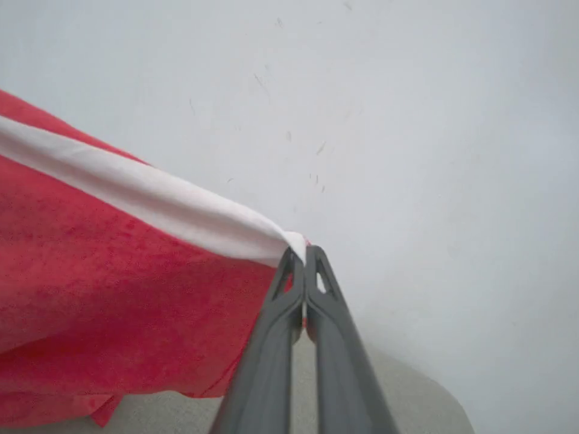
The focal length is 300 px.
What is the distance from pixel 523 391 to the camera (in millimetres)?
488

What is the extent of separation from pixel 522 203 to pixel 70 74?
3.030 ft

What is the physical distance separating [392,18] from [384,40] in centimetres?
3.0

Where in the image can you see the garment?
(72,270)

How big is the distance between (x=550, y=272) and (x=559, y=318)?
86mm

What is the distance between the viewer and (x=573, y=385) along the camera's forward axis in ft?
1.493

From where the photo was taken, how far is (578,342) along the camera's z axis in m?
0.440

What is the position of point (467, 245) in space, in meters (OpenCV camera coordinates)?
(0.296, 0.046, 0.473)

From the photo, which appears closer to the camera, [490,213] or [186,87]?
[490,213]

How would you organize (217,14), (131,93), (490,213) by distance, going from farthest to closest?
(131,93)
(217,14)
(490,213)

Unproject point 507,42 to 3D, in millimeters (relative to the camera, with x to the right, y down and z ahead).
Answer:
(298, -240, 394)

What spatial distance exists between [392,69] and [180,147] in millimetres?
425

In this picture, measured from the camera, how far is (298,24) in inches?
19.29

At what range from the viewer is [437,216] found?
48.0 cm

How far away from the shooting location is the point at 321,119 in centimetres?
51.2

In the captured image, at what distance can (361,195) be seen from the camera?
51.8cm

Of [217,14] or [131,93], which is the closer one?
[217,14]

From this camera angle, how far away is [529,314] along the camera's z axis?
45.9 cm
